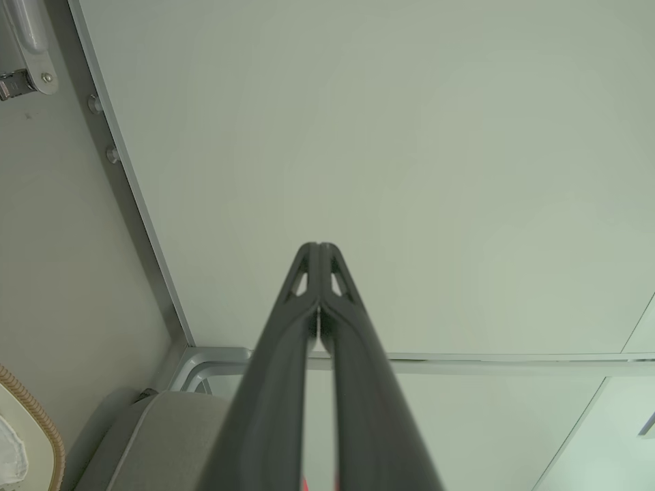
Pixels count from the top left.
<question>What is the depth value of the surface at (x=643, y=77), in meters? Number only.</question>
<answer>0.474</answer>
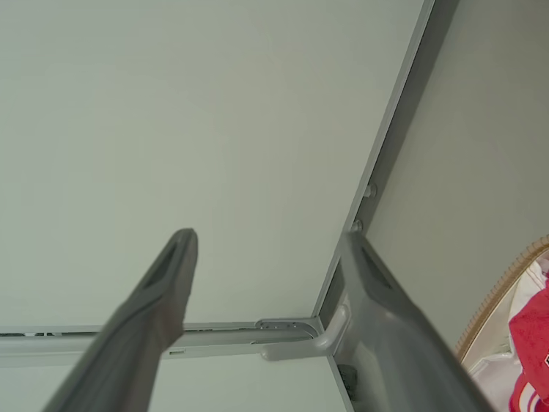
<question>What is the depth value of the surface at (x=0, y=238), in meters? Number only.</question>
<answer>0.628</answer>
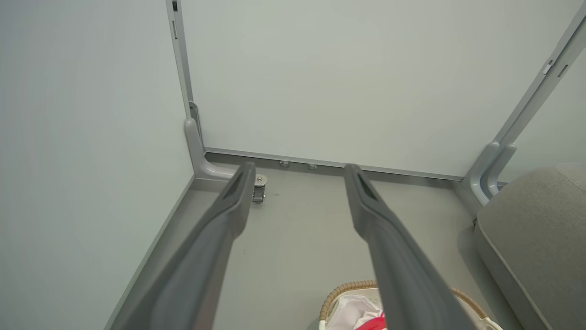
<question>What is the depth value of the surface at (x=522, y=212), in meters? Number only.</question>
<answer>0.445</answer>
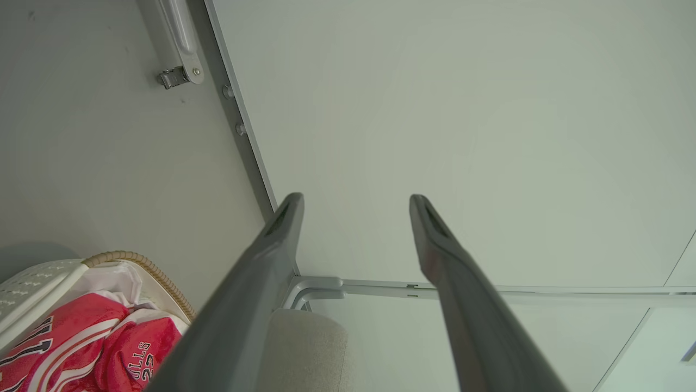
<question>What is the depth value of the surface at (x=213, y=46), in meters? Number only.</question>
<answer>0.629</answer>
